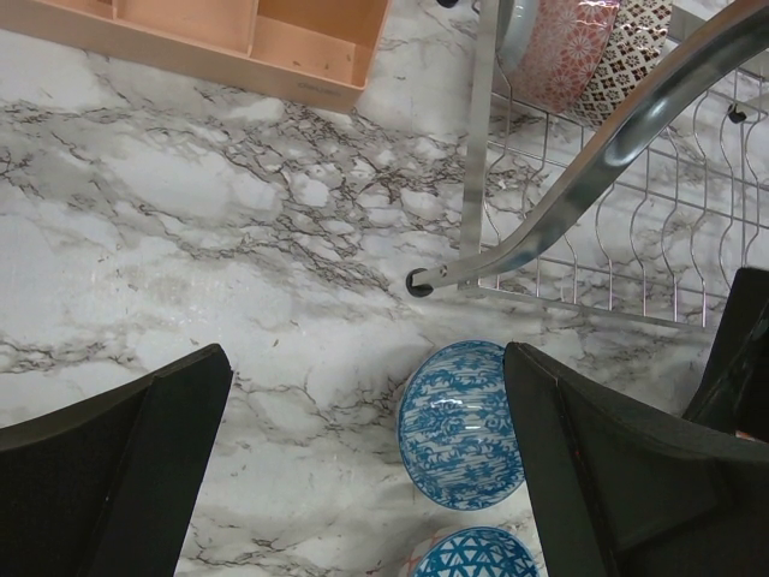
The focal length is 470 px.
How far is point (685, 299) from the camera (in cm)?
49.5
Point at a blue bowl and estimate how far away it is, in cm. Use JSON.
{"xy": [458, 444], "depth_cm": 37.6}
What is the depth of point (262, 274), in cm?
34.5
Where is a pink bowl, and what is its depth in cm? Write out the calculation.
Position in the image: (572, 29)
Edge pixels: (531, 35), (599, 62)
Size in the image = √((599 − 531)² + (62 − 35)²) = 73 px
Physical size ≈ 4.9 cm
Depth = focal length × physical size ÷ size in the image = 470 × 4.9 ÷ 73 = 31.5 cm
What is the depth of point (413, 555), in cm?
32.6
